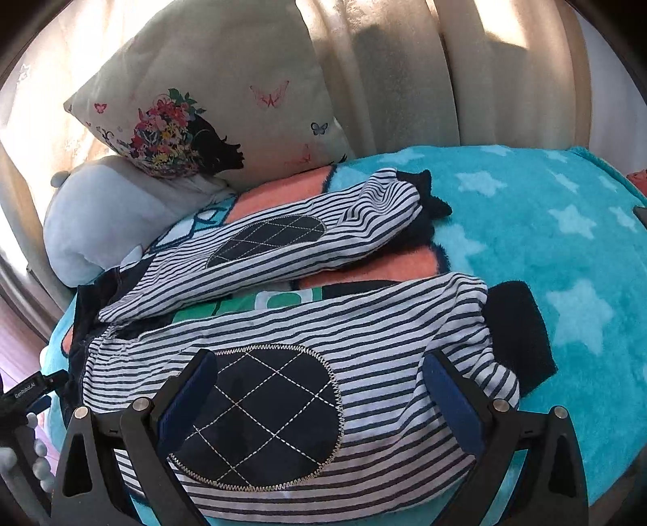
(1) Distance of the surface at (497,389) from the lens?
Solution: 0.075 m.
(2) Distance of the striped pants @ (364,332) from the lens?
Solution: 0.126 m.
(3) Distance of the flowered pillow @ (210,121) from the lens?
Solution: 0.214 m.
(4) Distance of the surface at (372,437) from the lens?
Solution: 0.089 m.
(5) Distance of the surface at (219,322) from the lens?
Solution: 0.156 m.
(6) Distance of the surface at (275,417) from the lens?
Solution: 0.104 m.
